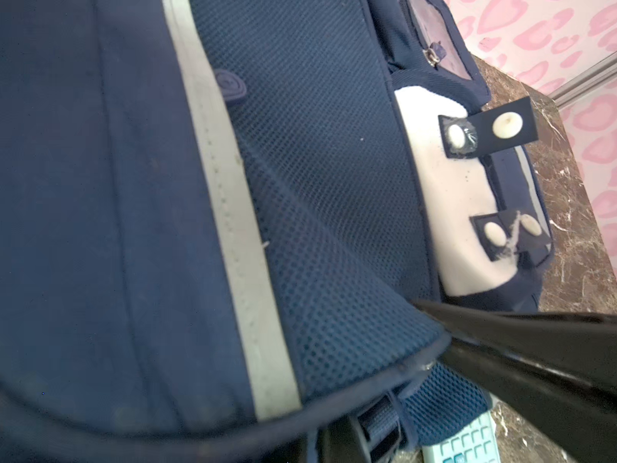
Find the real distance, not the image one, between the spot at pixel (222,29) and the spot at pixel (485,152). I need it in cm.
around 16.3 cm

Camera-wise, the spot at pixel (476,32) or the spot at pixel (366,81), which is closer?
the spot at pixel (366,81)

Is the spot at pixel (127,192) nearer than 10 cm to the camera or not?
yes

